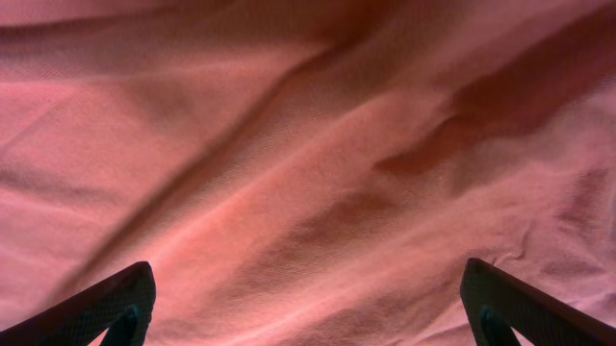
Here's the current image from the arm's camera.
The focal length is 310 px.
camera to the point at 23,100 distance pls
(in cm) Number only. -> 12.4
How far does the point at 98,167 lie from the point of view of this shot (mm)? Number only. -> 137
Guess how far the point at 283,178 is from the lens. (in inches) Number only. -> 5.2
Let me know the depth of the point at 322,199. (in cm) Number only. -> 13.7
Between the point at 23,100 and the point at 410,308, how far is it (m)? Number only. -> 0.200
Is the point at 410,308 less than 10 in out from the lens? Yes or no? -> yes
